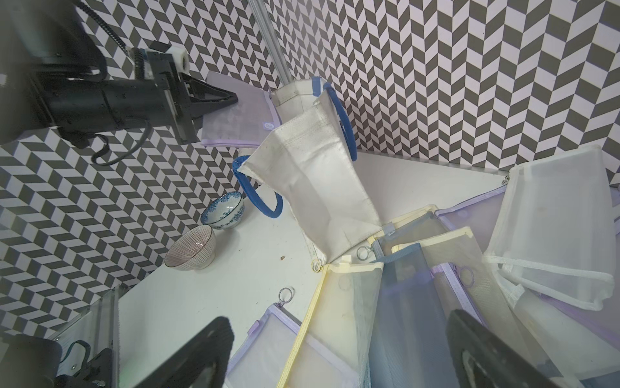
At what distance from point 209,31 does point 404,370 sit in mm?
775

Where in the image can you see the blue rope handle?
(257, 198)

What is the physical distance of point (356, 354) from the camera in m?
0.28

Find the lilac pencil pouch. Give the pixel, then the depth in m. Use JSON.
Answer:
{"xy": [237, 123], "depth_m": 0.341}

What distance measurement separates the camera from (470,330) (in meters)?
0.07

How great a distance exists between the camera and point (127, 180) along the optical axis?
1.706 feet

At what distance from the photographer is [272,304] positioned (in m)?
0.38

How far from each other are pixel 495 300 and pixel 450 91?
1.147 feet

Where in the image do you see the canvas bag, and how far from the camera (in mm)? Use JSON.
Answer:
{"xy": [312, 175], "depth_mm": 331}

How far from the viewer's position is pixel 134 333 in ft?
1.43

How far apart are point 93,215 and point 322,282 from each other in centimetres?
55.5

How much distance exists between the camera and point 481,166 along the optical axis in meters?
0.46

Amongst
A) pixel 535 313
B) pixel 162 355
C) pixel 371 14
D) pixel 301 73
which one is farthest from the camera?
pixel 301 73

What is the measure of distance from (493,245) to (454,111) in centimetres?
26.2

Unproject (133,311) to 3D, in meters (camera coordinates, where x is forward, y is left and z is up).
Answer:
(0.478, 0.428, -0.224)

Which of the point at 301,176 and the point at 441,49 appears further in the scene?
the point at 441,49

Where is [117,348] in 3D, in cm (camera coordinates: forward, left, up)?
(42.1, 40.9, -26.3)

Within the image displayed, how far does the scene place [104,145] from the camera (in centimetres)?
47.5

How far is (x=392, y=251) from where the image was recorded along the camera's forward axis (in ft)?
1.16

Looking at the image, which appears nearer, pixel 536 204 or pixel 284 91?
pixel 536 204
